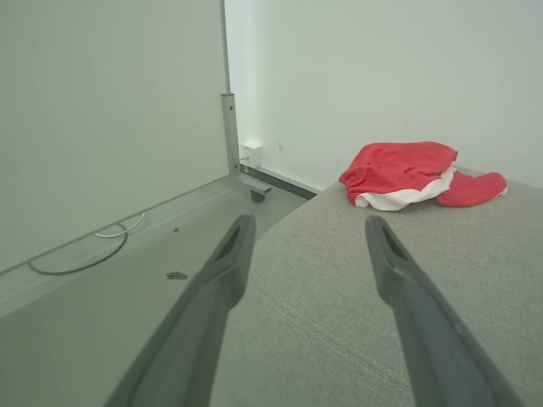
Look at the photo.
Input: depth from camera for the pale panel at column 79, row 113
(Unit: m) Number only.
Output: 0.667
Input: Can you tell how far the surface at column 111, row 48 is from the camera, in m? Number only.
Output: 0.667
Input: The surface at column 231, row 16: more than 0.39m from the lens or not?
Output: yes
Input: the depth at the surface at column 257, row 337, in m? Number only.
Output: 0.272
